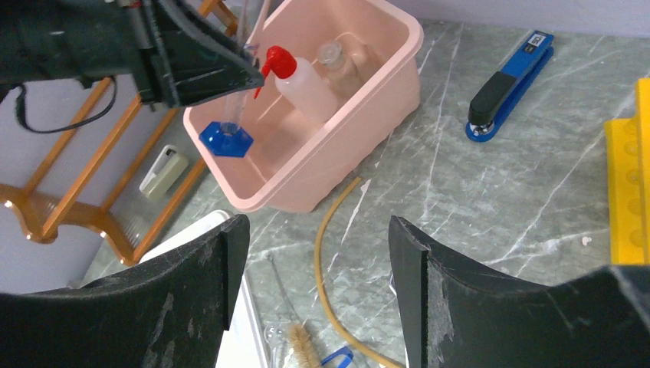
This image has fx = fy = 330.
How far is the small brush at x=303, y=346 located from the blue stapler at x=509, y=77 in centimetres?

Roughly 41.8 cm.

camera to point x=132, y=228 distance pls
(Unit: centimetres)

The depth is 65.6 cm.

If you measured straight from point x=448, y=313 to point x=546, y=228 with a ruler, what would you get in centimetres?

About 36.7 cm apart.

